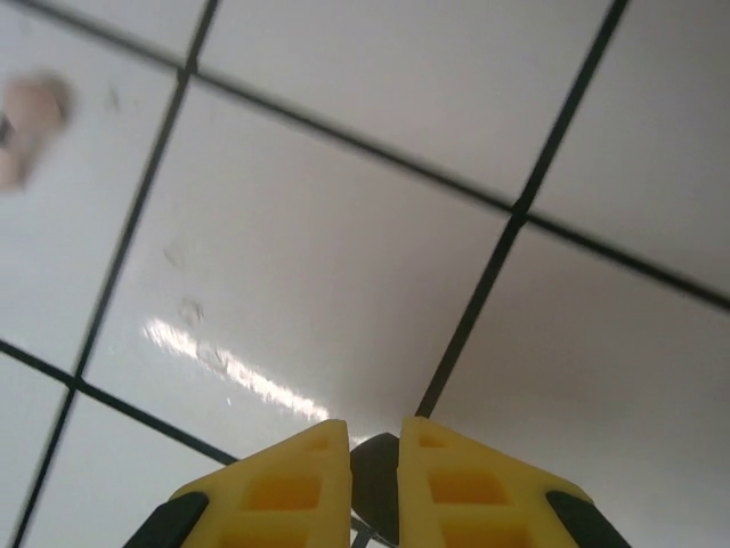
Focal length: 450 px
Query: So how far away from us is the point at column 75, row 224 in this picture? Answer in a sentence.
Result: I'd estimate 13.4 centimeters.
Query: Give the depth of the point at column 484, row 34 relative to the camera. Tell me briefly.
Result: Roughly 11.5 centimeters from the viewpoint.
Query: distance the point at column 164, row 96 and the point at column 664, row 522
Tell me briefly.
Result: Looks like 18.1 centimeters.
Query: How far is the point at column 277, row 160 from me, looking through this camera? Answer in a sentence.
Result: It's 12.5 centimeters away.
